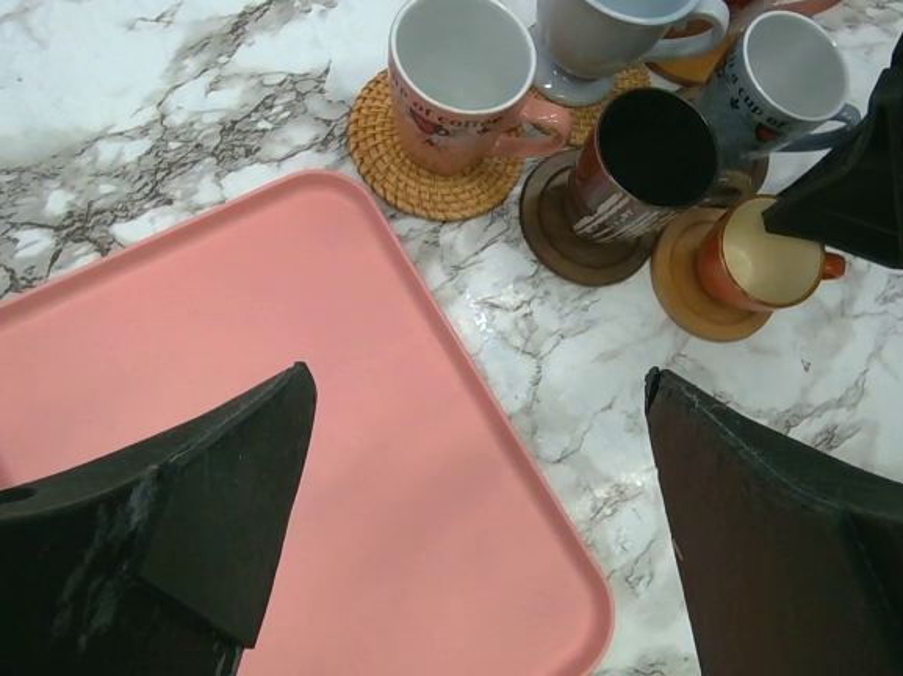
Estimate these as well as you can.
Input: need to line the fingers up with the pink tray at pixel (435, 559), which way, left or right?
Output: left
Input: need to line the fingers up with the woven coaster at pixel (418, 191), which way, left or right?
Output: left
Input: need to line the fingers up with the pink cup at pixel (460, 49), which way, left or right?
Output: left
